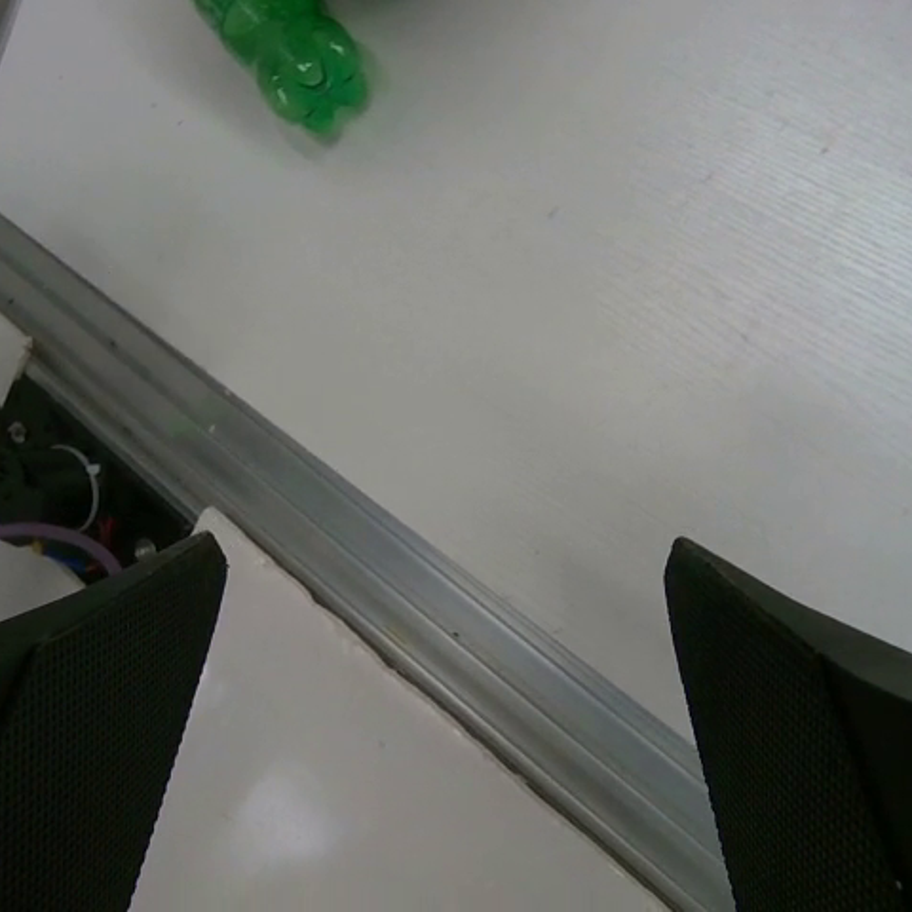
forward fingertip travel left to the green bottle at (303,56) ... 14 in
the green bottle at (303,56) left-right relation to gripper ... left
